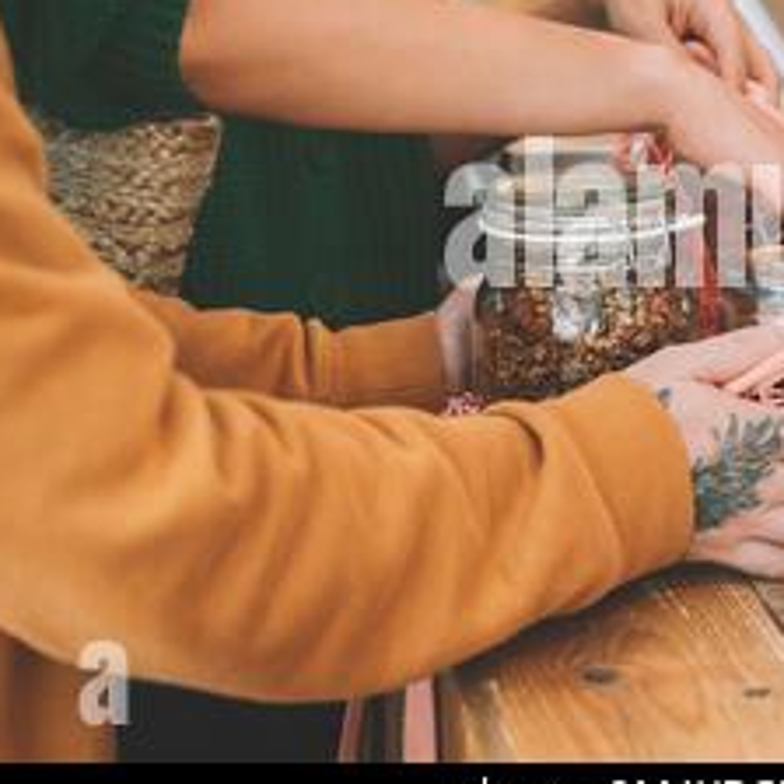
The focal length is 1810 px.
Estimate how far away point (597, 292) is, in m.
0.990
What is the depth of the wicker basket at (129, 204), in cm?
101.6
